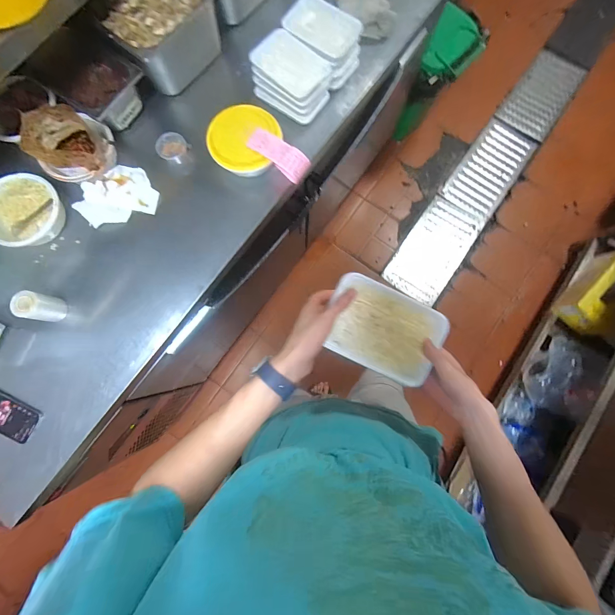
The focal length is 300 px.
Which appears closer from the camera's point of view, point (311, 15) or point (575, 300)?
point (311, 15)

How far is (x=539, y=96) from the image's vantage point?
5.706 ft

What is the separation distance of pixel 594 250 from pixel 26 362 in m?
2.079

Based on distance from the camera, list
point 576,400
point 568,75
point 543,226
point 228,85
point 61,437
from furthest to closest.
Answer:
point 568,75
point 543,226
point 576,400
point 228,85
point 61,437

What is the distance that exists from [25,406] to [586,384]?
168.8cm

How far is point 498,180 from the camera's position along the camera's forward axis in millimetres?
1608

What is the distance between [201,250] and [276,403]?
54.9 centimetres

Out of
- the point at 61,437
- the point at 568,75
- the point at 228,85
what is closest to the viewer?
the point at 61,437

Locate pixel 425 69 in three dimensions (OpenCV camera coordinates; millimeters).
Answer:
(470, -953, 1208)

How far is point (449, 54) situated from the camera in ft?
3.925

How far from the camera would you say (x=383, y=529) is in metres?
0.273

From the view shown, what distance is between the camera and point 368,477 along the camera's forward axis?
34.1cm

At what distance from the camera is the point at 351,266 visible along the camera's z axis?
5.085ft

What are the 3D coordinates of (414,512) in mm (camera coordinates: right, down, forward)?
(104, 199, 293)

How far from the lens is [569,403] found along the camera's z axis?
46.04 inches

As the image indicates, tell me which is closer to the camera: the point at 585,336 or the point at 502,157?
the point at 585,336

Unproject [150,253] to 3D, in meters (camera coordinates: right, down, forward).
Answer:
(-0.405, -0.139, 0.780)

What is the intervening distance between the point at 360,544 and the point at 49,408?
74.3cm

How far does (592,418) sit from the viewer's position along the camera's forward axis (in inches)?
33.43

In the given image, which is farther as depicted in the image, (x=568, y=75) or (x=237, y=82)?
(x=568, y=75)

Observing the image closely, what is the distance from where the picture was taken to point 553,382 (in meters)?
1.093

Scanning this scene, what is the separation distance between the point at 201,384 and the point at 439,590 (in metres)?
1.219

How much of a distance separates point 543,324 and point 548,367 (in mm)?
267
